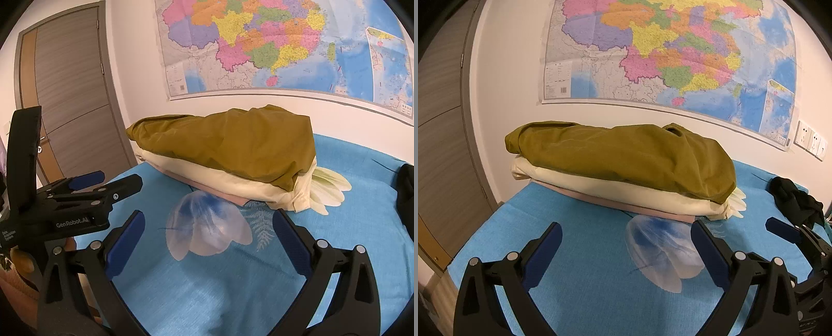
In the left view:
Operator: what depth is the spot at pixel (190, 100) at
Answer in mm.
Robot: About 606 mm.
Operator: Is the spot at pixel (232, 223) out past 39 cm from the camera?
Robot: Nope.
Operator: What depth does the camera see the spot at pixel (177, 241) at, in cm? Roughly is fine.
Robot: About 20 cm.
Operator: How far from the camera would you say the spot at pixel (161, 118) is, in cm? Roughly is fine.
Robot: About 48 cm.
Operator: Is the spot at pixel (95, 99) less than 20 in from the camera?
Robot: Nope.
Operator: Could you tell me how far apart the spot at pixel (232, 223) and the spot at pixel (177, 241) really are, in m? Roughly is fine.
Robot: About 0.08 m.
